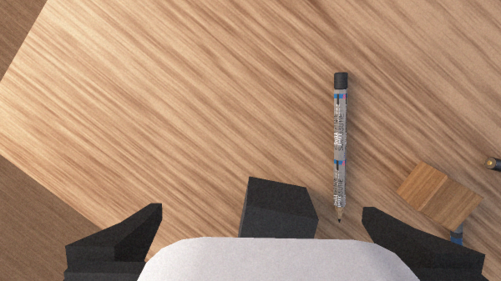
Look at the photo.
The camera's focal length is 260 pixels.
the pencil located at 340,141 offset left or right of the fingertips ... 7.1 cm right
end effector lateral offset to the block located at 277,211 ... 1.5 cm right
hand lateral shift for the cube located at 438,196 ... 13.7 cm right
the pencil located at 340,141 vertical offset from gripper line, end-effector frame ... 1.3 cm up
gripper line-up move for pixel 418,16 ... 12.6 cm right; 11.2 cm up
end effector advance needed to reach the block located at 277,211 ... 5.4 cm
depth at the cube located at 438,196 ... 19.7 cm
